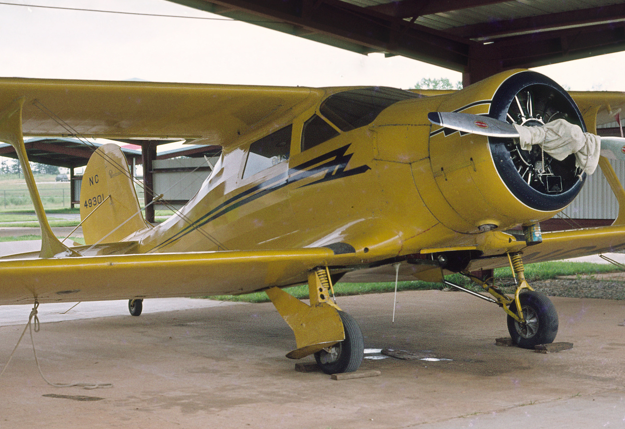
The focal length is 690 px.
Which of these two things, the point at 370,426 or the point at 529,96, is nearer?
the point at 370,426

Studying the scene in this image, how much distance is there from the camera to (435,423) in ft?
14.6

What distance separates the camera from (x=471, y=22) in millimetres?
12453

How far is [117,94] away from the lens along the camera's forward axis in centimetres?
643

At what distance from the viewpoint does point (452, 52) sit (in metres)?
12.5

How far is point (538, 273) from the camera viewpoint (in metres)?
14.4

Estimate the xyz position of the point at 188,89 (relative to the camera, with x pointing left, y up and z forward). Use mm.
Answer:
(1170, 1175, 6532)

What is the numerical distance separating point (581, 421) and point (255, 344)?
4335 mm

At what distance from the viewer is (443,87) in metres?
77.6

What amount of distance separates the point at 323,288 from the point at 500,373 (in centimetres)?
174

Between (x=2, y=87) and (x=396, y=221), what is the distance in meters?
3.57

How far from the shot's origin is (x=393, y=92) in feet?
21.7

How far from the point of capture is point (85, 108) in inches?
262

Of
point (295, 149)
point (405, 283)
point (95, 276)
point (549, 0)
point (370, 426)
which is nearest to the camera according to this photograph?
point (370, 426)

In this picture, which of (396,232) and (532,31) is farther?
(532,31)

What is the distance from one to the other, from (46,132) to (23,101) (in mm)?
1266

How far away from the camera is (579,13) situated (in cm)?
1138

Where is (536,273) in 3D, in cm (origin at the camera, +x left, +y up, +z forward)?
(-476, -124, 1450)

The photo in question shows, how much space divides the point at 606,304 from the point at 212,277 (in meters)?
6.93

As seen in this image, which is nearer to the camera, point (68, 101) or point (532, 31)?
point (68, 101)

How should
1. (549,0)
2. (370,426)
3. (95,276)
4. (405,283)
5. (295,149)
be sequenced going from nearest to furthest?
(370,426), (95,276), (295,149), (549,0), (405,283)

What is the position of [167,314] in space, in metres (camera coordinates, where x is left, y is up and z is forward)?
(2.24, -1.55, 10.66)

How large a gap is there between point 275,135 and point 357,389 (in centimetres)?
279
